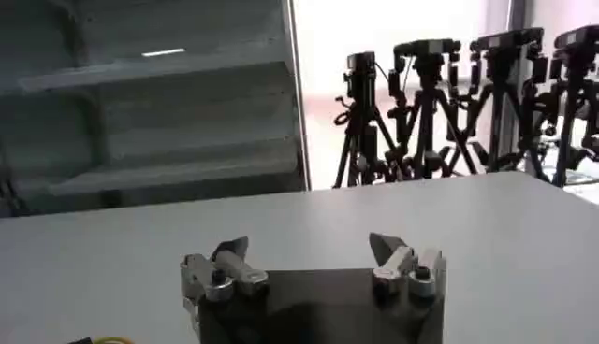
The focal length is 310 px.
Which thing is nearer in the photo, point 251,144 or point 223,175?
point 223,175

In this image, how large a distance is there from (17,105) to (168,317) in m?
1.45

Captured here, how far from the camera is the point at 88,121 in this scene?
134.6 cm

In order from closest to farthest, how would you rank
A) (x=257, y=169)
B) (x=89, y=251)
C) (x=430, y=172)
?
(x=89, y=251) < (x=257, y=169) < (x=430, y=172)

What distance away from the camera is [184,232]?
0.47 meters

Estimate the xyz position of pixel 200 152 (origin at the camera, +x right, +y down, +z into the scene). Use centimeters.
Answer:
(-43.8, -10.7, 132.3)

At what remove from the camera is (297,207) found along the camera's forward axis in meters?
0.52

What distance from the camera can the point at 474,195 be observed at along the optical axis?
489mm

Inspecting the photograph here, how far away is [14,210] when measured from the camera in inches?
39.46

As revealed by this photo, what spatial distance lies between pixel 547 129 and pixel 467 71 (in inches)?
15.27

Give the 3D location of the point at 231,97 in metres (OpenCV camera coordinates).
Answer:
(-0.312, -0.349, 1.348)

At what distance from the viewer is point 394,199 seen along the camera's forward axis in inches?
20.06

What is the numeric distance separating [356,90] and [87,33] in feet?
3.83

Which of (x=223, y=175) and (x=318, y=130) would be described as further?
(x=318, y=130)

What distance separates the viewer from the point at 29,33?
114.7cm

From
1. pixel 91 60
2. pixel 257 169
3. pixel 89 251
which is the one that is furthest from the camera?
pixel 91 60

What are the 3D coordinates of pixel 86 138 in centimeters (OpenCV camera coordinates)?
(-94.4, -17.0, 133.7)

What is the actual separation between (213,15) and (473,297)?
1392mm

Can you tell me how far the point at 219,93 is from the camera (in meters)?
1.34

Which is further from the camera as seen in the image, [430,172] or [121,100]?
[121,100]

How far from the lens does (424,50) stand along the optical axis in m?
1.10

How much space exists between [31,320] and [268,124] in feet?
3.74

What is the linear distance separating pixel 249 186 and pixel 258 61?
0.62 meters
